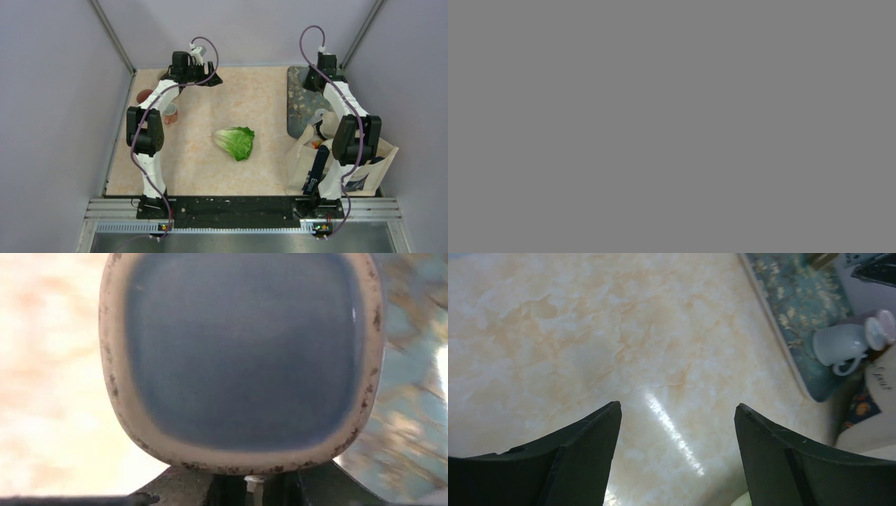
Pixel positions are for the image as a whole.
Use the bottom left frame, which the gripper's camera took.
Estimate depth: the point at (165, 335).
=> 7.6cm
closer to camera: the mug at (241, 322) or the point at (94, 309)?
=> the mug at (241, 322)
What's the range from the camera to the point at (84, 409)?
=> 33.3cm
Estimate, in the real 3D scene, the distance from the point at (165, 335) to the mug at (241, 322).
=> 1.3cm
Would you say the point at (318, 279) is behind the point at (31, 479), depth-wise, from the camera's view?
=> no
